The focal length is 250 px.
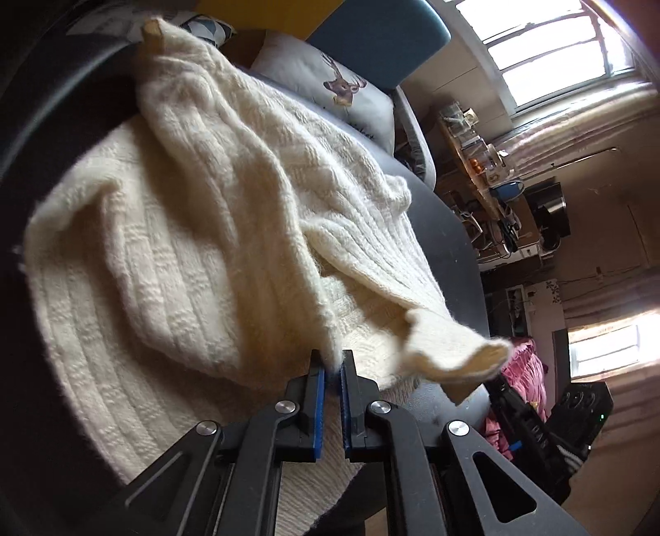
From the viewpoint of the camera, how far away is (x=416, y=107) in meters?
1.017

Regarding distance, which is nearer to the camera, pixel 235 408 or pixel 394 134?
pixel 235 408

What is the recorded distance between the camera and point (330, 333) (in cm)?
10.8

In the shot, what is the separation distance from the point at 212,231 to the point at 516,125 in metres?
1.835

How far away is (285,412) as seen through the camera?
2.82 inches

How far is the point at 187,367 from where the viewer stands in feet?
0.345

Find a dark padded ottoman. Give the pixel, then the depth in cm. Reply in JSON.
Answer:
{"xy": [446, 231], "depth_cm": 50.9}

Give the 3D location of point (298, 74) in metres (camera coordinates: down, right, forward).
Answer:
(-0.548, -0.078, 0.471)

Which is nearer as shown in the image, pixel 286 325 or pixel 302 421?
pixel 302 421

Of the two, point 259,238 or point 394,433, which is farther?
point 259,238

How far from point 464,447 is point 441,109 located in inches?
56.19

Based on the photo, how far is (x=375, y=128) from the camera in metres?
0.643

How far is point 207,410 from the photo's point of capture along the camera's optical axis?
0.109 meters

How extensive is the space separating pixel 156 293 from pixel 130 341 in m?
0.030

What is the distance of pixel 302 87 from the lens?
491mm

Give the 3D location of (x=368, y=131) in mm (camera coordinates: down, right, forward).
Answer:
(-462, 114, 638)

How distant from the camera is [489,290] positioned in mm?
2278

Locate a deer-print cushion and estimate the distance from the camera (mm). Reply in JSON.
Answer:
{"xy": [338, 87], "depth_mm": 537}

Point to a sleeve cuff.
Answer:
(466,359)

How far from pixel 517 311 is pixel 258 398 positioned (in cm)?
272.3
